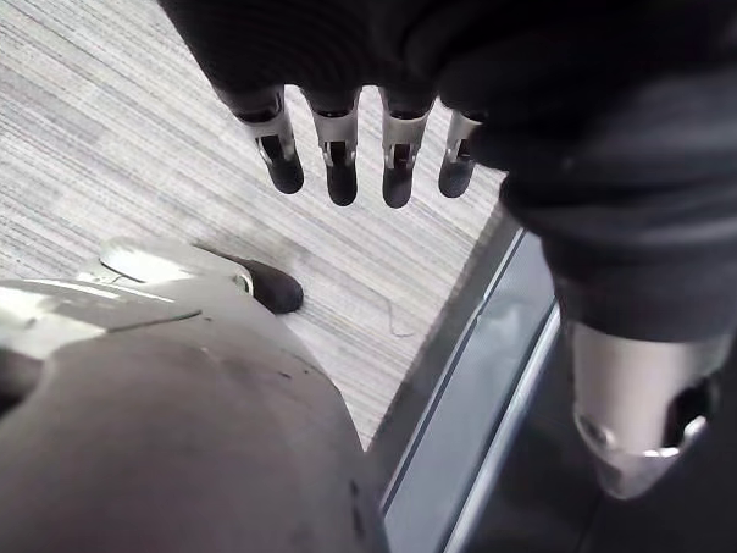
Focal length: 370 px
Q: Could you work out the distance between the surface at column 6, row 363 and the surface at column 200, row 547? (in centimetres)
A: roughly 6.5 centimetres
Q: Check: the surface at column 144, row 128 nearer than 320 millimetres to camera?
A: no
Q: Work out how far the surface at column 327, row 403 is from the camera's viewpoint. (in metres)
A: roughly 0.150 metres
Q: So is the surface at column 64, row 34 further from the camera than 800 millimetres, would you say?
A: no
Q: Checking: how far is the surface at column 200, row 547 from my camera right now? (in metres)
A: roughly 0.064 metres
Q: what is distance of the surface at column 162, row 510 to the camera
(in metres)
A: roughly 0.066 metres
